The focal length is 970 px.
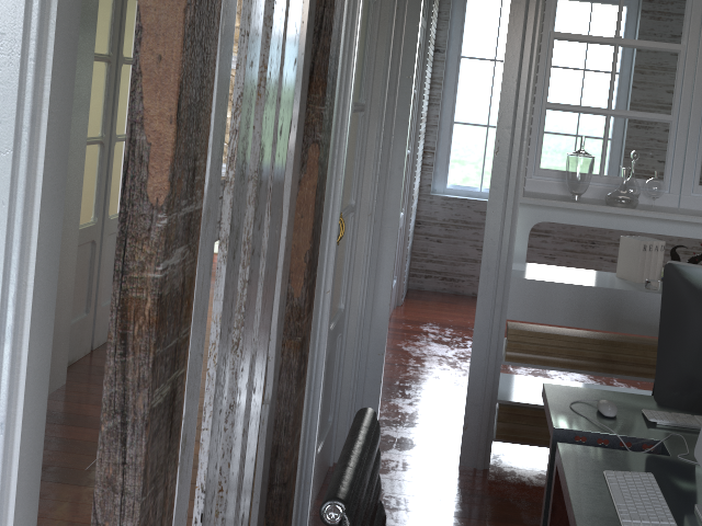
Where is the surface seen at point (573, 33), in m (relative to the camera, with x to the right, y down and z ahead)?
(1.02, -1.05, 4.32)

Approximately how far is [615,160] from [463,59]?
369 cm

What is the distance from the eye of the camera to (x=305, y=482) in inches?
122

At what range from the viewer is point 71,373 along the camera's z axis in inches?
204

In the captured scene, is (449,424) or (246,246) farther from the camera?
(449,424)

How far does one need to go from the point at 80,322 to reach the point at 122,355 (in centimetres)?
411

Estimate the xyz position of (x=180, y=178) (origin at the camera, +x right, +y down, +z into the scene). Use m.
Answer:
(-0.24, -0.12, 1.39)

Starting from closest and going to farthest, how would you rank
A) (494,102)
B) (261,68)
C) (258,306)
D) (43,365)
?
(43,365), (261,68), (258,306), (494,102)

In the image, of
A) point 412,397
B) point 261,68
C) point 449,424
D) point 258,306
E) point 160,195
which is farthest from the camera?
point 412,397

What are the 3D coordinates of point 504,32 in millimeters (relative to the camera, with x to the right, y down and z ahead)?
(1258, -1899, 7807)

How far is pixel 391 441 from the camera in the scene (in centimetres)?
460

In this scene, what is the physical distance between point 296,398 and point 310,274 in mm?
342

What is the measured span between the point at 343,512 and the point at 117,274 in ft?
1.49

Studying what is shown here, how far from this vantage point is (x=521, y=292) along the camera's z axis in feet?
13.8

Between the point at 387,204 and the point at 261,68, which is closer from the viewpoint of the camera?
the point at 261,68

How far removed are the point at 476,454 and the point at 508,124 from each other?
1451 millimetres

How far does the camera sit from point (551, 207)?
4.32m

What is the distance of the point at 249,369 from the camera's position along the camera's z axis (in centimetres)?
233

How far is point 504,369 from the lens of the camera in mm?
5940

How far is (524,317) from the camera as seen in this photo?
4231mm

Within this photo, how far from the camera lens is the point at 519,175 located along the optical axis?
162 inches

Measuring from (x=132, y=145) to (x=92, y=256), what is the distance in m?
4.20

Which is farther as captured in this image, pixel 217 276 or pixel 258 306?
pixel 258 306
